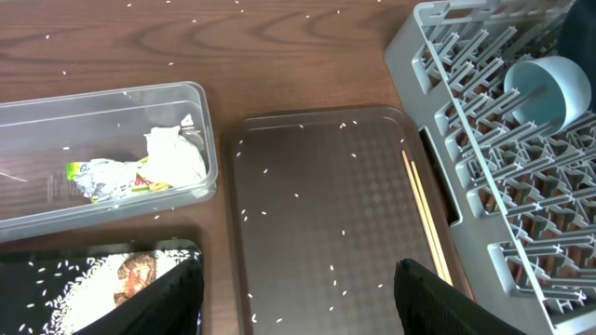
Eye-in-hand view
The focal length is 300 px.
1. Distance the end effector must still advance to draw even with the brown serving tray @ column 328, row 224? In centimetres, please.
27.0 cm.
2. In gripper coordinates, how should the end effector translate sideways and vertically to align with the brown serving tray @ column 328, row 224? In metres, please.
Right 0.038 m, then down 0.182 m.
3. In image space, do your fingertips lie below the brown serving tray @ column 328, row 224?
Yes.
